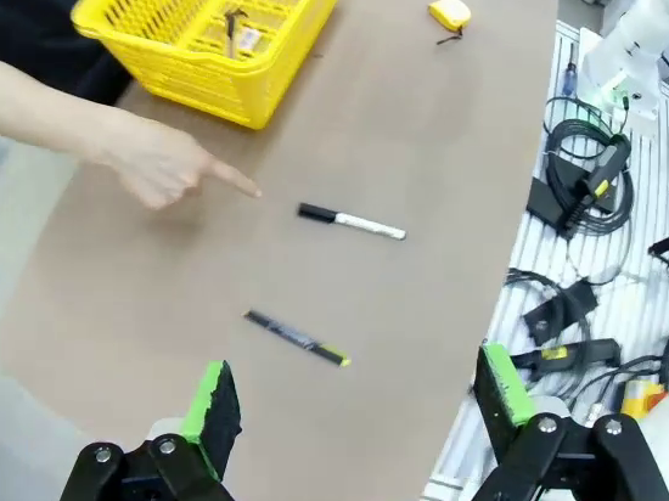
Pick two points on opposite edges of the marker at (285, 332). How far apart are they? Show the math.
Physical span ≈ 13.2 cm
Edge pixels: (247, 313), (348, 364)
Span in the image = √((348 - 247)² + (364 - 313)²) = 113 px
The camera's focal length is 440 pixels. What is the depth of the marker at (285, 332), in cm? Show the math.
Depth = focal length × physical span / span in the image = 440 × 13.2 / 113 = 51.4 cm
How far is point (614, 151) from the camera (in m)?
0.708
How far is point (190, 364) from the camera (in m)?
0.488
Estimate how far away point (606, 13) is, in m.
1.788
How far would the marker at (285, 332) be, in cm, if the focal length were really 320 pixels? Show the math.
Depth = focal length × physical span / span in the image = 320 × 13.2 / 113 = 37.4 cm
